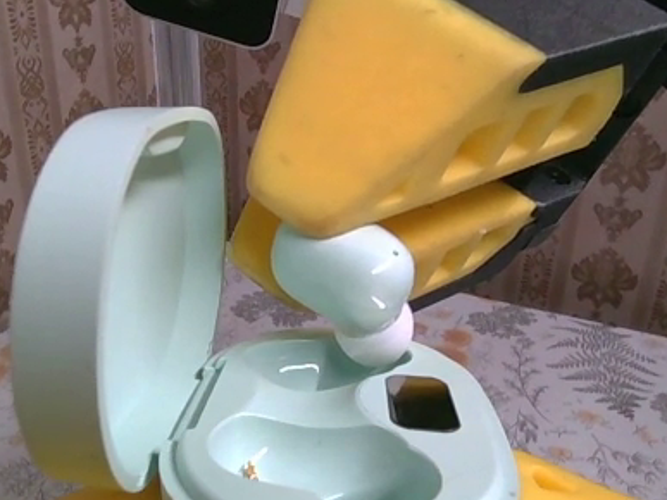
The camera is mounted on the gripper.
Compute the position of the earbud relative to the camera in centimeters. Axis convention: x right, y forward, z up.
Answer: (0.4, 9.2, -0.4)
